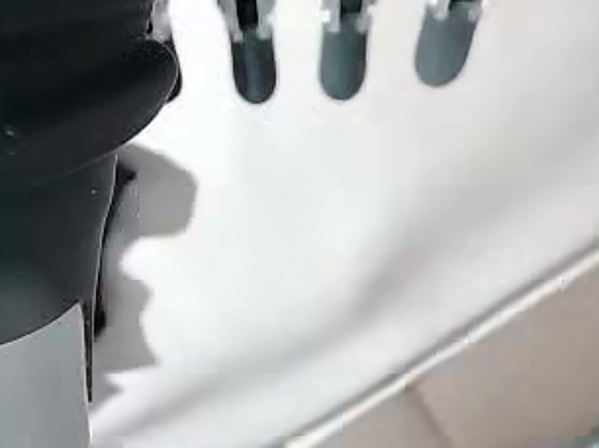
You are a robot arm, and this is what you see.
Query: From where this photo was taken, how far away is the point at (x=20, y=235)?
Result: 5.8 centimeters.
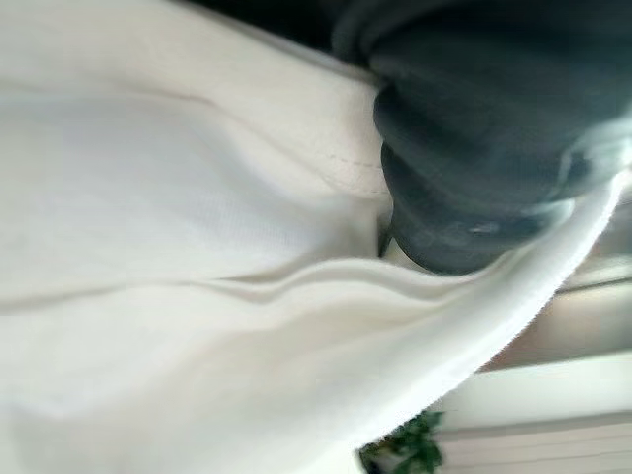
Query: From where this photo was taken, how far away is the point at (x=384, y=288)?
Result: 7.3 centimeters.
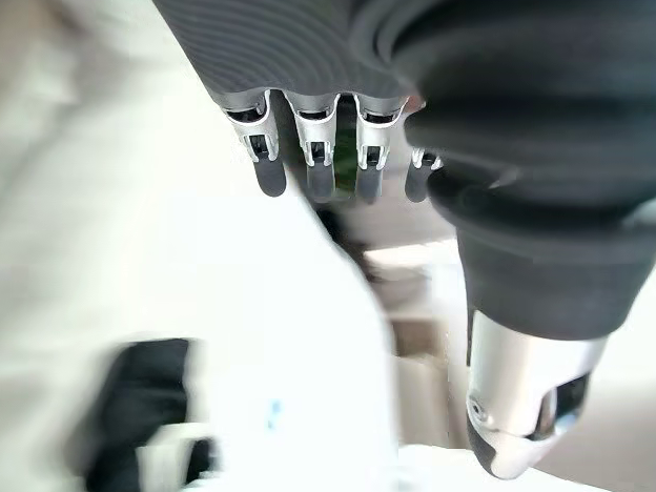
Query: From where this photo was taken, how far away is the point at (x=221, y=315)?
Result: 46.4 centimeters.
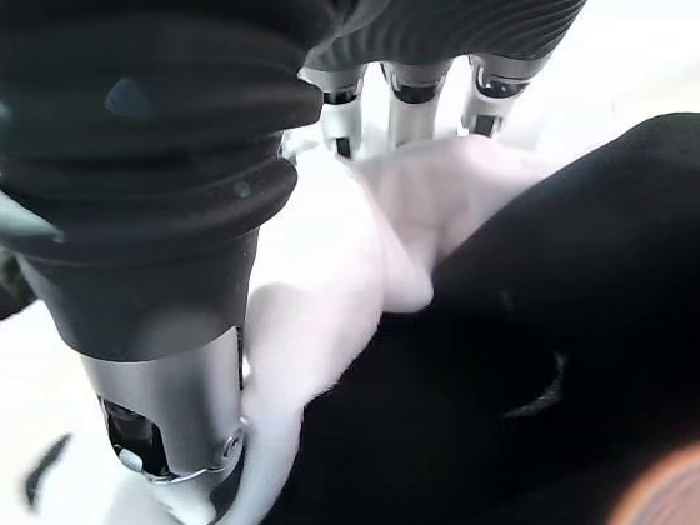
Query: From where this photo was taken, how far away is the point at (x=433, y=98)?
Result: 13.5 centimeters.
